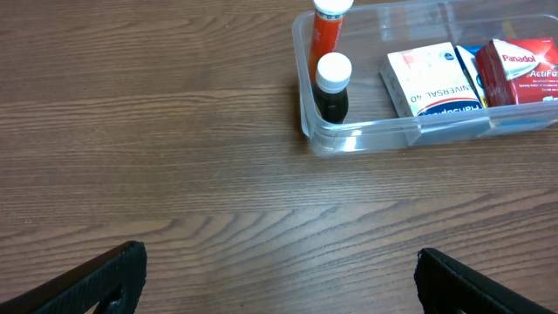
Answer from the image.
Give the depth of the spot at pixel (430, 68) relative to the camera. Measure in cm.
32.4
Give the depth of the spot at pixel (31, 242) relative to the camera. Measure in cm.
30.3
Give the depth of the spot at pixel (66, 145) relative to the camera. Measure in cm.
34.0
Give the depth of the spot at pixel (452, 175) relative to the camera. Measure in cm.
32.8
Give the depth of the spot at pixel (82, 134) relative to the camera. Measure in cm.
34.5
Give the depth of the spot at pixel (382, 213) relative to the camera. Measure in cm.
31.4
